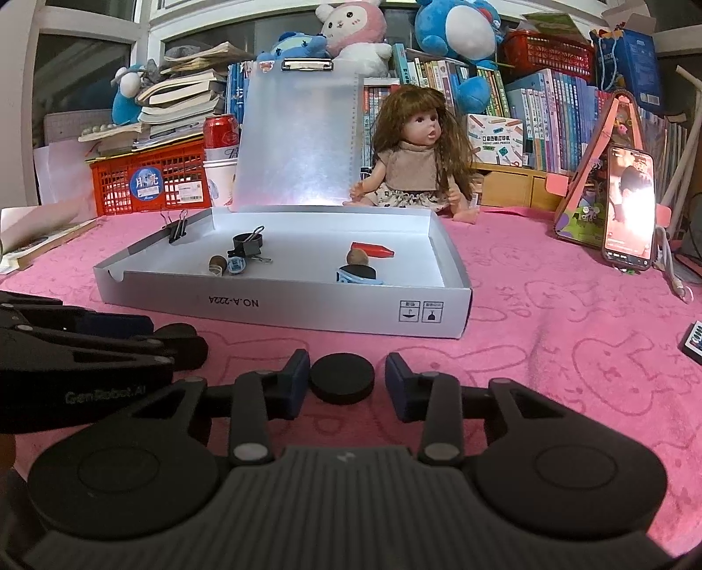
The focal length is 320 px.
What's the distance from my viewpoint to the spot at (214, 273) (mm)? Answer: Maybe 286 millimeters.
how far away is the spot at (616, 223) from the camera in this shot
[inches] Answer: The camera is 12.5 inches from the spot at (616, 223).
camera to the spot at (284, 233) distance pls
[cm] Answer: Around 40.3 centimeters.
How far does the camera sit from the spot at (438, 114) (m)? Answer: The spot at (438, 114) sits about 0.489 meters away.
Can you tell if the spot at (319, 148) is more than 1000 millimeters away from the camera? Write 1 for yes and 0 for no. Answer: 0
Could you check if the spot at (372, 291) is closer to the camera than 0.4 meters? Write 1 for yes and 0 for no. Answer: 1
